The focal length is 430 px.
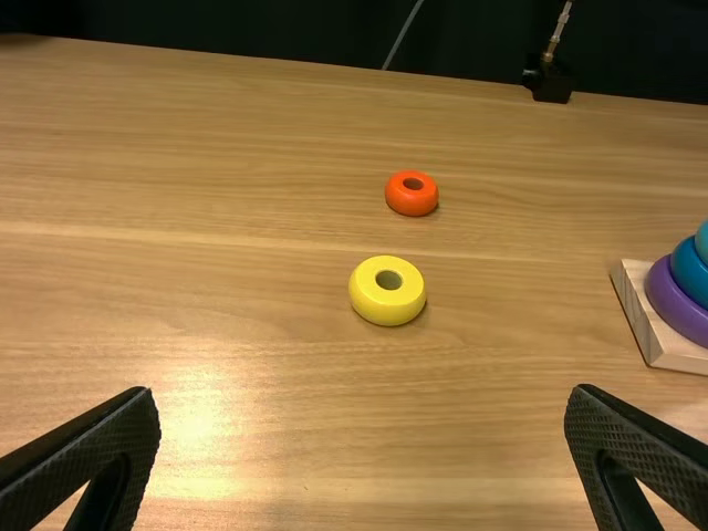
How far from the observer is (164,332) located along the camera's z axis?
24.4cm

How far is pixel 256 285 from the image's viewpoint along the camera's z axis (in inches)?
10.86

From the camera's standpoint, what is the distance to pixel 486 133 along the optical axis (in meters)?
0.468

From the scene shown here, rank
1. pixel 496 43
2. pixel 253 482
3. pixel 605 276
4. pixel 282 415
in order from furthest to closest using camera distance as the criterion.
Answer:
pixel 496 43
pixel 605 276
pixel 282 415
pixel 253 482

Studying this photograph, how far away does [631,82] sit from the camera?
682 millimetres

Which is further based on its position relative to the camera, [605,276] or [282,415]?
[605,276]

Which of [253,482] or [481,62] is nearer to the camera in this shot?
[253,482]

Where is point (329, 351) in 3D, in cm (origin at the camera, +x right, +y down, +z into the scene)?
(-1.6, 5.0, 24.6)

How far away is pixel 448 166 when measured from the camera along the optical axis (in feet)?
1.342

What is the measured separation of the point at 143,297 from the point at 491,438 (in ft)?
0.699

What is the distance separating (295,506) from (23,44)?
598 mm

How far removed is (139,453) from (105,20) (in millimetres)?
732

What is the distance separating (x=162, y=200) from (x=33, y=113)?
19.0 centimetres

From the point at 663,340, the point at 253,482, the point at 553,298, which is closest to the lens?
the point at 253,482

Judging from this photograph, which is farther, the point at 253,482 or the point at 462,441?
the point at 462,441

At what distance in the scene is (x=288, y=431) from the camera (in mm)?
210

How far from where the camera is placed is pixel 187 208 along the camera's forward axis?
0.323m

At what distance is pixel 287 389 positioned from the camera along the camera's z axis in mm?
226

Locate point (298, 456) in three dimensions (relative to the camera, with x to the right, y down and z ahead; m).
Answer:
(-0.028, 0.091, 0.202)

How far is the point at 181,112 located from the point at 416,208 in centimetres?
26.0

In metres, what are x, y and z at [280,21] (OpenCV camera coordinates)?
(-0.110, -0.345, 0.612)

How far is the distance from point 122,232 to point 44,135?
161 mm

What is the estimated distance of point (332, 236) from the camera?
31.8 cm
